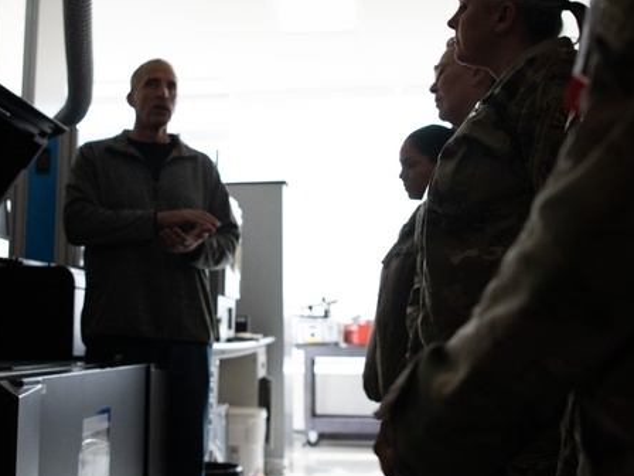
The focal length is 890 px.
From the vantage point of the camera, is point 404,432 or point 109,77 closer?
point 404,432

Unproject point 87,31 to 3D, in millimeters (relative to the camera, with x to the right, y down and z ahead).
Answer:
(-815, -729, 3053)

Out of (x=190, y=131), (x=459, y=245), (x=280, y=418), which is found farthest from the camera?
(x=190, y=131)

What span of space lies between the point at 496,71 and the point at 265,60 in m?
5.41

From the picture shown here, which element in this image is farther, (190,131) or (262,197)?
(190,131)

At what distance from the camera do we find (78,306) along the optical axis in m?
2.29

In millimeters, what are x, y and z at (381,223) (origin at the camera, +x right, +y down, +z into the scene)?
(540, -133, 7621)

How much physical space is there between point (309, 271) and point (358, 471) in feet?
8.04

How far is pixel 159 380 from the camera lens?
2.30m

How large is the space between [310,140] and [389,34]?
1895mm

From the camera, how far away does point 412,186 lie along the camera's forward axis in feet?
8.62

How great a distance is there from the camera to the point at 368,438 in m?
6.80

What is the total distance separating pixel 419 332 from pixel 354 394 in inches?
233

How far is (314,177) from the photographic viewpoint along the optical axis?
307 inches

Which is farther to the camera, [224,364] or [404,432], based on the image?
[224,364]

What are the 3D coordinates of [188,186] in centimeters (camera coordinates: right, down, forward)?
(-37, -15, 255)

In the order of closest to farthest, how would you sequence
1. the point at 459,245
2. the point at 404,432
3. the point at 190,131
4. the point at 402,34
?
the point at 404,432 → the point at 459,245 → the point at 402,34 → the point at 190,131

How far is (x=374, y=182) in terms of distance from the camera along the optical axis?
7.68 meters

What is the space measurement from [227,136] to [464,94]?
20.5 ft

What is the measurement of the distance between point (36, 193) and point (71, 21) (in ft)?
2.15

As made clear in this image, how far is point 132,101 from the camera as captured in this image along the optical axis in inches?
103

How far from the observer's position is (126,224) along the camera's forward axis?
93.1 inches

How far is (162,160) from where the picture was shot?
8.49 feet
